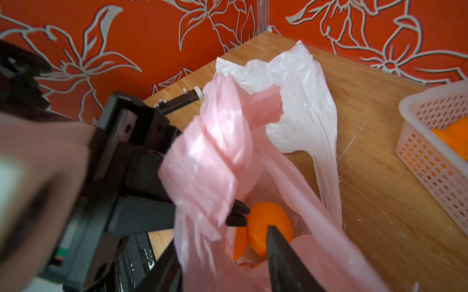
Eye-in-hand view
### Please estimate the fingertips' distance from the empty white bag at (298, 101).
About 37 cm.

